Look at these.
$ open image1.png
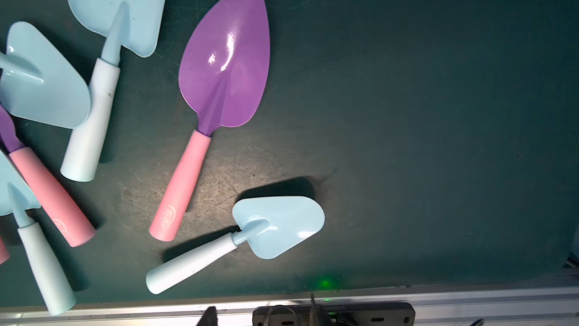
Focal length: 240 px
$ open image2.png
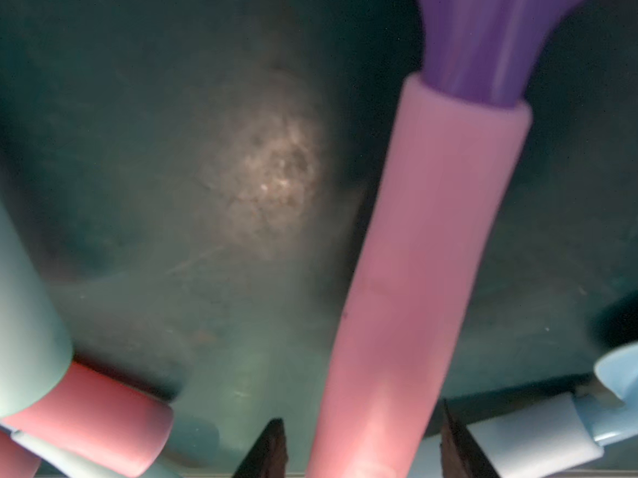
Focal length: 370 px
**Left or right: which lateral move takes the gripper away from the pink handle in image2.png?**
left

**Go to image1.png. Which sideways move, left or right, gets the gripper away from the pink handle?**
right

